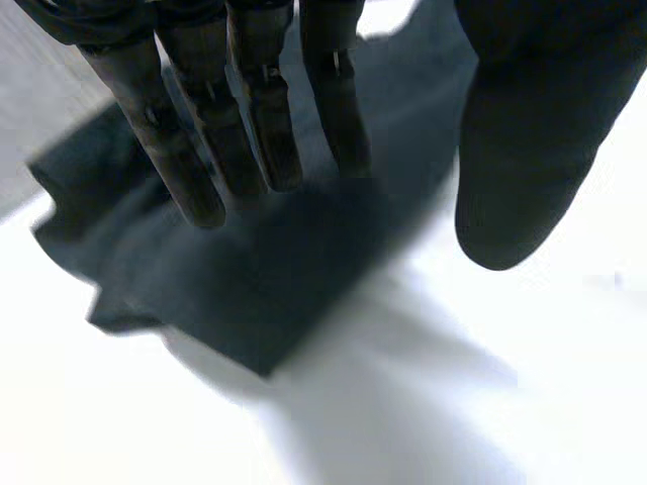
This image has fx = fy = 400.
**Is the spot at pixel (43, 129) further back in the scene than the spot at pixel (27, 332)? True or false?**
True.

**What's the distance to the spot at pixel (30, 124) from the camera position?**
0.626 m.

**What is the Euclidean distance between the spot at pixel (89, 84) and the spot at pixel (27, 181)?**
0.190 m.

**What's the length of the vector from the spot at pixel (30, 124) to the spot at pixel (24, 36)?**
0.127 m.

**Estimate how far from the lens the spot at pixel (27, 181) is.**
0.643 m.

